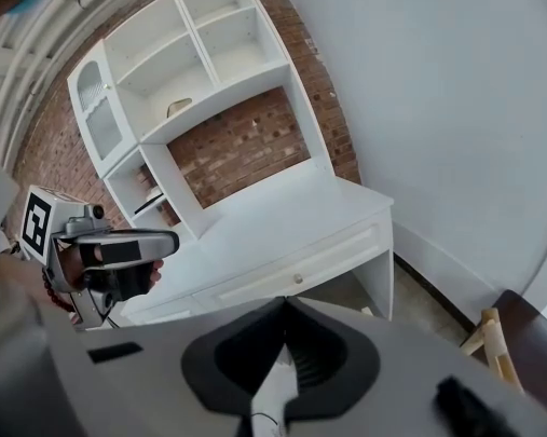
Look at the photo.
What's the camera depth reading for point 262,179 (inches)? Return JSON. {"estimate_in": 39.4}
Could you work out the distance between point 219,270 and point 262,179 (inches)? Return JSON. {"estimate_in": 26.9}
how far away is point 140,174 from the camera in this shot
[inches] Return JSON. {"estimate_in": 35.4}
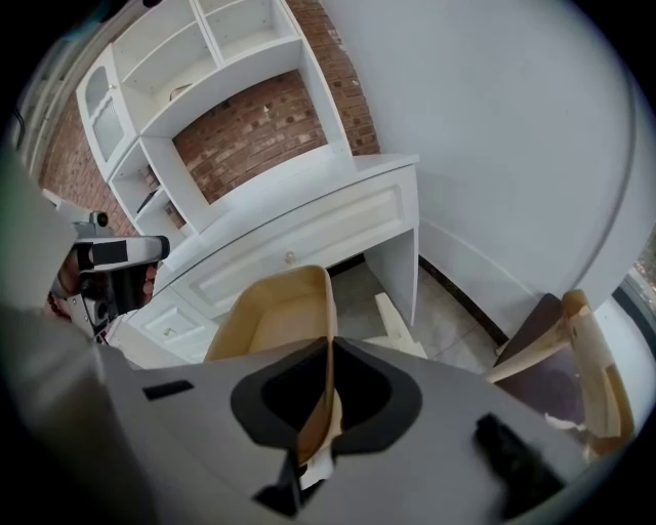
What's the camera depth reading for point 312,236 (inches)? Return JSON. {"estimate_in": 11.7}
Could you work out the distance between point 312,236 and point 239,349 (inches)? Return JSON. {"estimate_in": 8.7}
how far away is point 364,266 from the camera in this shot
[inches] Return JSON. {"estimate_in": 46.0}
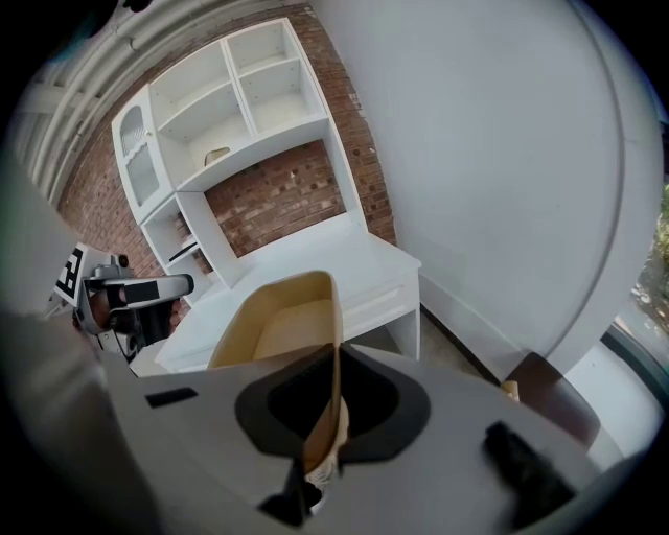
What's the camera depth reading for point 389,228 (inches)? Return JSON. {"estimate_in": 42.8}
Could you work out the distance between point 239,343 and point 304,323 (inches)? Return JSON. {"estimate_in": 3.0}
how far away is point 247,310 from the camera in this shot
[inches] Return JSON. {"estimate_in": 6.4}
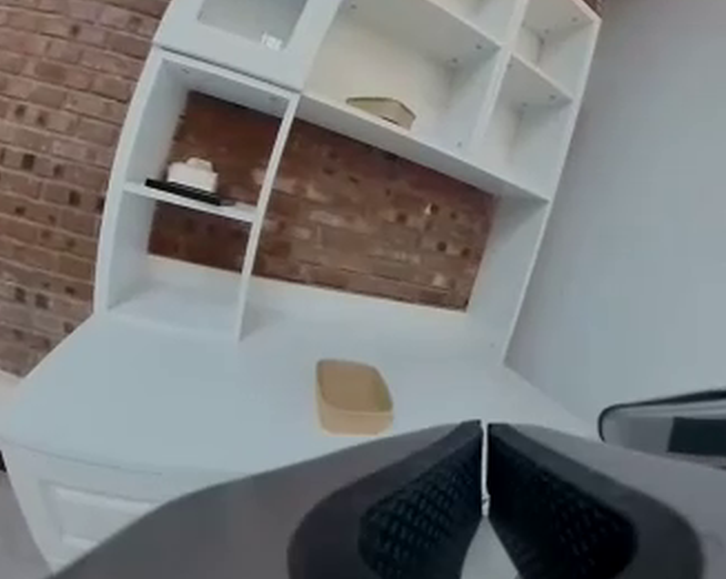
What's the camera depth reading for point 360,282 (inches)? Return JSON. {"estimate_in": 44.2}
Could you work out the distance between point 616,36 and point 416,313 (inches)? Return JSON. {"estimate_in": 59.4}
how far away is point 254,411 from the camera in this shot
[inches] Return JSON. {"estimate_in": 21.1}
